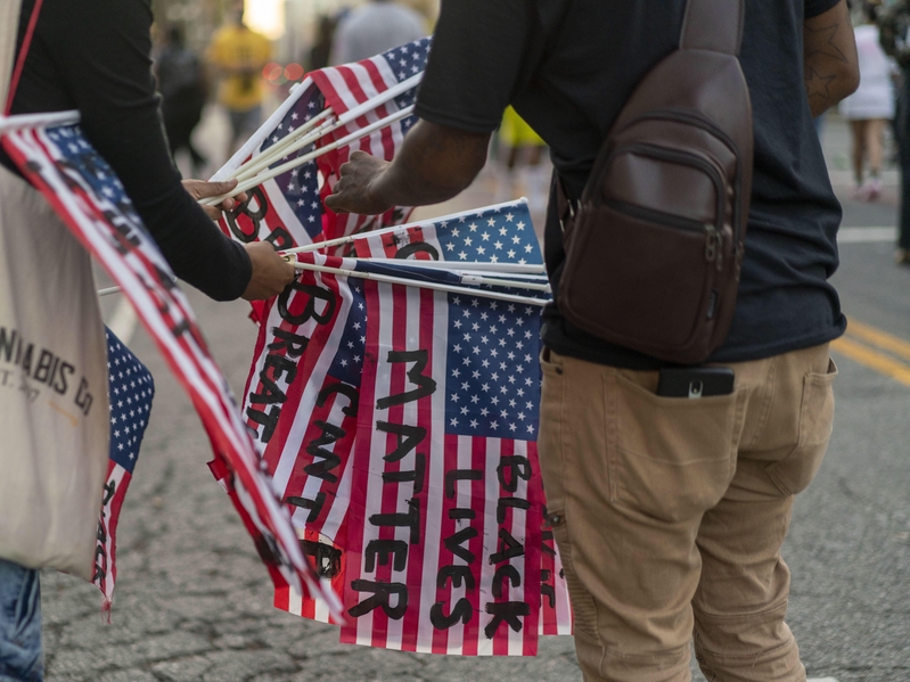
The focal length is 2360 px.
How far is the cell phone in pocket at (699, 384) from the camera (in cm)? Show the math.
Edges: (657, 383), (734, 380)
Real size ≈ 12.0 cm
Size in the image = √((734 − 657)² + (383 − 380)²) = 77 px
Depth = focal length × real size ÷ size in the image = 2360 × 12.0 ÷ 77 = 367.8 cm
